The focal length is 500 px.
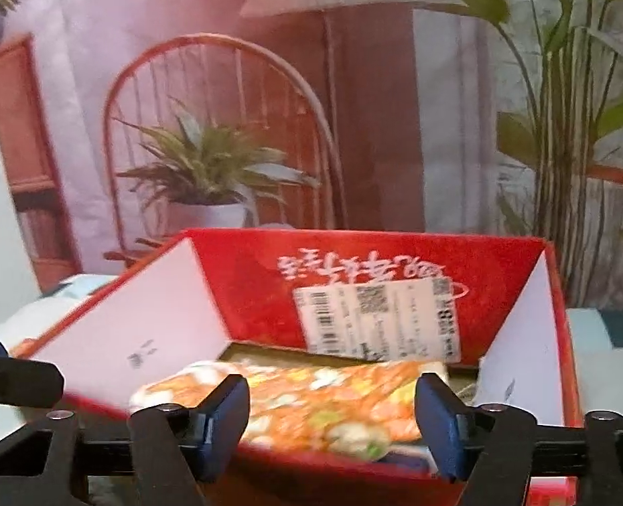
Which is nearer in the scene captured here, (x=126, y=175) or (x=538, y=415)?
(x=538, y=415)

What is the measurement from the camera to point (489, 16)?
501 millimetres

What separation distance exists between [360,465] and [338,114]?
51.4 centimetres

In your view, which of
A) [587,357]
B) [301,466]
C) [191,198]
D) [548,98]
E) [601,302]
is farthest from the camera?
[191,198]

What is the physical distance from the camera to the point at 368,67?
0.578 metres

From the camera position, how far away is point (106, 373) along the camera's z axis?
32.9cm

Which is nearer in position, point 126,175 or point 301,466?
point 301,466

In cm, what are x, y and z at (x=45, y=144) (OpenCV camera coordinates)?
(-49.9, -20.4, 83.4)

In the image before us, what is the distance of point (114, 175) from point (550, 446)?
2.712 feet

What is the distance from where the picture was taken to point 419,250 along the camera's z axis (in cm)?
36.7

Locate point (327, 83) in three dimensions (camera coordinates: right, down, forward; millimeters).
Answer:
(18, -212, 606)

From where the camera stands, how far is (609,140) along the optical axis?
499 millimetres

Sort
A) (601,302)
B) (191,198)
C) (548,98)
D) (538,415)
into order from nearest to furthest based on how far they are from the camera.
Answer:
(538,415) → (548,98) → (601,302) → (191,198)

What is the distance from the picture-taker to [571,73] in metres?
0.488

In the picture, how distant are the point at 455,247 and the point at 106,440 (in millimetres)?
310

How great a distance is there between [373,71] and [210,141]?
25.8 cm

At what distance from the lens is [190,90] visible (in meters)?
0.678

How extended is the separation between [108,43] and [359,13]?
0.403 metres

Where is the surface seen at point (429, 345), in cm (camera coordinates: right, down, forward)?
(9.4, 7.4, 39.0)

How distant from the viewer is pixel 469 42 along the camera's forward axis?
0.522 metres

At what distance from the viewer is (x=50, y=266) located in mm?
958

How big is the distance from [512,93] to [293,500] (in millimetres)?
505

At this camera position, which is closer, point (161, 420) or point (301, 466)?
point (161, 420)
